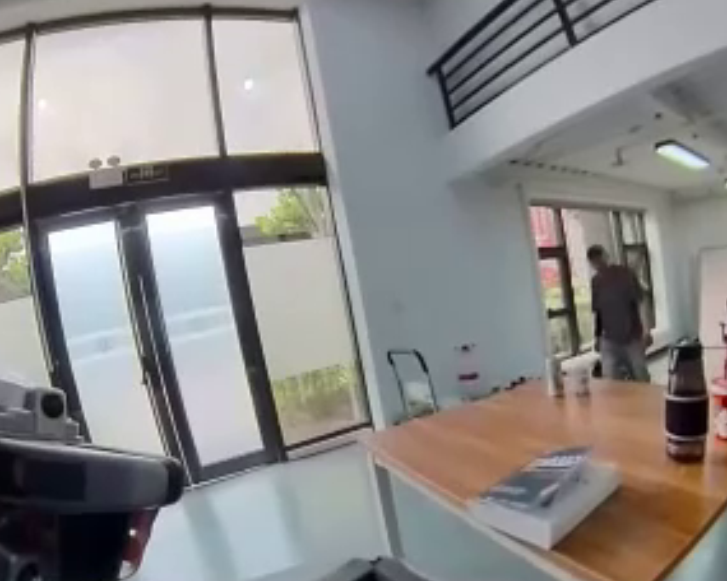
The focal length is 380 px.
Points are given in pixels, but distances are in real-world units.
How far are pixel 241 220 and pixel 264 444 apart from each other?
6.625 ft

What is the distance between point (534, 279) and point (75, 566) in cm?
472.6

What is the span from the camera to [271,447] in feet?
10.39

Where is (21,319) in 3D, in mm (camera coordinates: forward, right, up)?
(2539, -2741, -104)

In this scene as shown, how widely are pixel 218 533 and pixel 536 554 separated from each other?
229.9 cm

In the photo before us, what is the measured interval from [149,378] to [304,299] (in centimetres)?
152.5

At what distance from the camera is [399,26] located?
4055 millimetres

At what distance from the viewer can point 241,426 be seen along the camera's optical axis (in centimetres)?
314.1

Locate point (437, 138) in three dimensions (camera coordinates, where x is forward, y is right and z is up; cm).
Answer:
(402.4, 76.0, 161.3)

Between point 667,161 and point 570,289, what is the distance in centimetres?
219.6

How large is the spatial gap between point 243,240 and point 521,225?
3064mm

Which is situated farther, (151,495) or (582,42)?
(582,42)

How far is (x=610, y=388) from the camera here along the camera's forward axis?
1244 millimetres

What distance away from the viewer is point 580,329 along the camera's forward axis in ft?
16.40

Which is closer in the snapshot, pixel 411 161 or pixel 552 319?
pixel 411 161

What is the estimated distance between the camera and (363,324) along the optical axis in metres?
3.48

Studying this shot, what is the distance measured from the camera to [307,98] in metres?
3.85

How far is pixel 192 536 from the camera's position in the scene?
206.5 cm

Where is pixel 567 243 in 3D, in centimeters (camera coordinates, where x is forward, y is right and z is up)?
(509.6, 283.3, 74.2)

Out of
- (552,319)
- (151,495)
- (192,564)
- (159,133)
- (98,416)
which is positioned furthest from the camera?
(552,319)

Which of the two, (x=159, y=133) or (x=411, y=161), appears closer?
(x=159, y=133)

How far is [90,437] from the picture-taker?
8.560ft

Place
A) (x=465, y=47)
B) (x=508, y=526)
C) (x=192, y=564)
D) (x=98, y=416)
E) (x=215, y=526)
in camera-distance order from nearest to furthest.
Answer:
(x=508, y=526) → (x=192, y=564) → (x=215, y=526) → (x=98, y=416) → (x=465, y=47)
